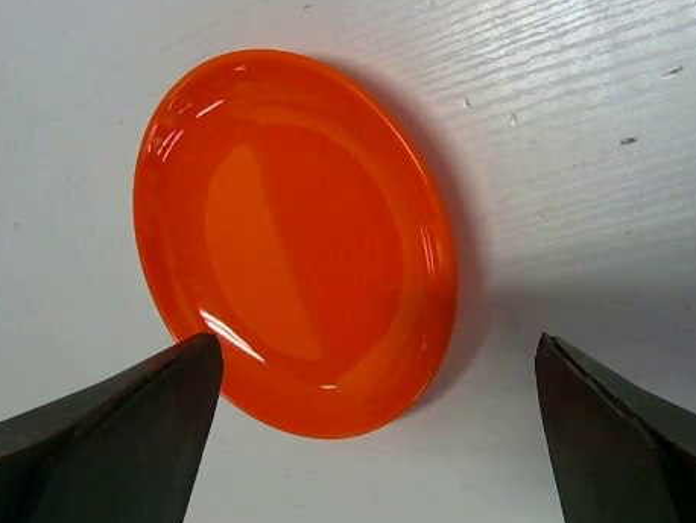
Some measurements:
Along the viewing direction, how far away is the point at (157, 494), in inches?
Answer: I'd estimate 4.5 in.
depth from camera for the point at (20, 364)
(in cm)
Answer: 39.7 cm, roughly.
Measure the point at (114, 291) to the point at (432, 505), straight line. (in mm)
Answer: About 194 mm, straight-line.
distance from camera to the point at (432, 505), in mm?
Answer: About 242 mm from the camera.
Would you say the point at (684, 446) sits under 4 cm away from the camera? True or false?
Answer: False.
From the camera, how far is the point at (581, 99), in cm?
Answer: Maybe 17.0 cm.
